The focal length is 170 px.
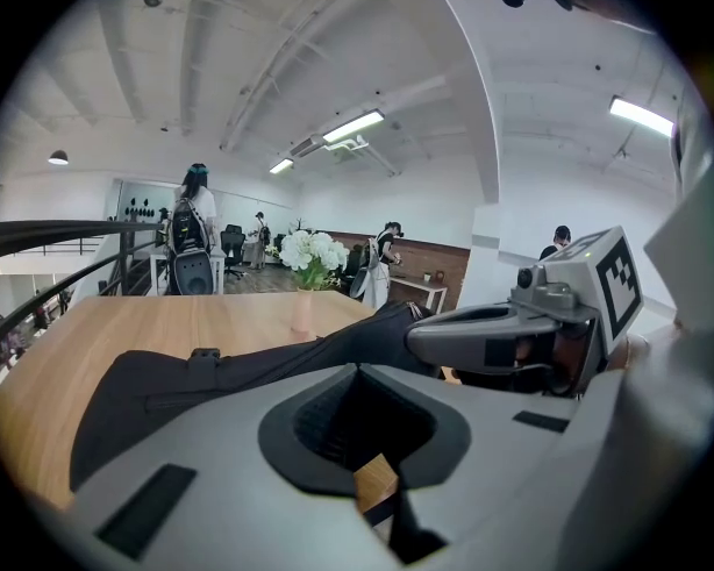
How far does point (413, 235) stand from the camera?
10.317ft

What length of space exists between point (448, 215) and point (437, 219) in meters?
0.192

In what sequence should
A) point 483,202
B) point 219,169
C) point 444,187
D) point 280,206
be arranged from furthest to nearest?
point 280,206 → point 219,169 → point 444,187 → point 483,202

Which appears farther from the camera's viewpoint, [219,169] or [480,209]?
[219,169]

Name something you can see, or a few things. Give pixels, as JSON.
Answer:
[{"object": "bag", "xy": [204, 373]}]

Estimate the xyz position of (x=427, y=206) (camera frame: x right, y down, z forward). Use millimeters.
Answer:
(1291, -1442, 2918)

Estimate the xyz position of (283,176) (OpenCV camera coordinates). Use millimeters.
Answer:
(-2475, -3676, 5037)

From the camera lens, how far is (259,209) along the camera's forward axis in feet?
16.071

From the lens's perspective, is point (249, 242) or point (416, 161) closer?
point (416, 161)

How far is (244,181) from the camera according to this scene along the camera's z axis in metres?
4.346

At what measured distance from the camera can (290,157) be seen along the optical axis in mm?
3613

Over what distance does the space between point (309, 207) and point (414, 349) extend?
5.752 m

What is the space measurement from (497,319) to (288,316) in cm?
57.9

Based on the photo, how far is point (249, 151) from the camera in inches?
154.07

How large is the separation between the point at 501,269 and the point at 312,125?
430.7cm

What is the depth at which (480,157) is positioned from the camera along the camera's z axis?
1211 mm

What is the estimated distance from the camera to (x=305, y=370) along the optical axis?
142mm

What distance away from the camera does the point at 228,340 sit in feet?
1.203
